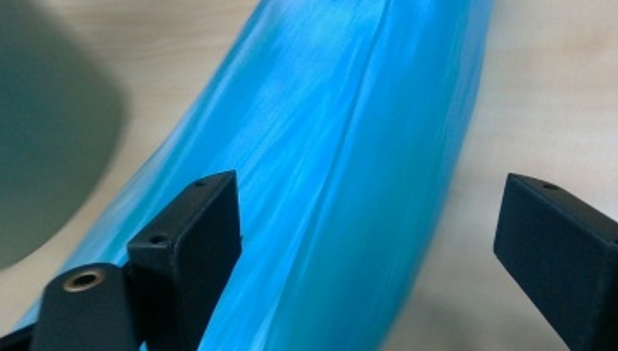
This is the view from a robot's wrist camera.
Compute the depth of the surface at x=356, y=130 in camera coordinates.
about 18.6 centimetres
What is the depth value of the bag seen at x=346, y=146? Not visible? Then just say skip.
about 18.4 centimetres
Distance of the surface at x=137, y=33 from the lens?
about 31.9 centimetres
